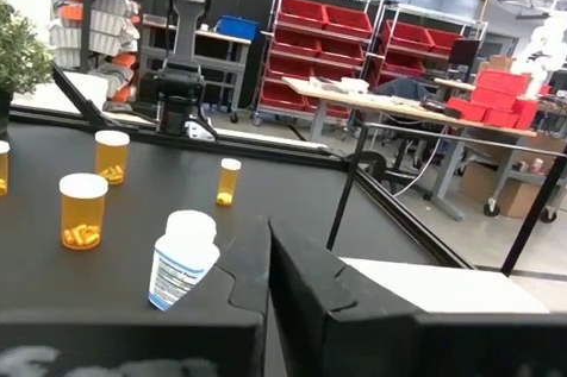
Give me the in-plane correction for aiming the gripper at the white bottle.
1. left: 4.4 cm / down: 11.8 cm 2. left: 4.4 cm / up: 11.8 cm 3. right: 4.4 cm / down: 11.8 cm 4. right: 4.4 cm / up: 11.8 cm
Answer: 1
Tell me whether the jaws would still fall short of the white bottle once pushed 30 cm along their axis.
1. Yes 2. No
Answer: 2
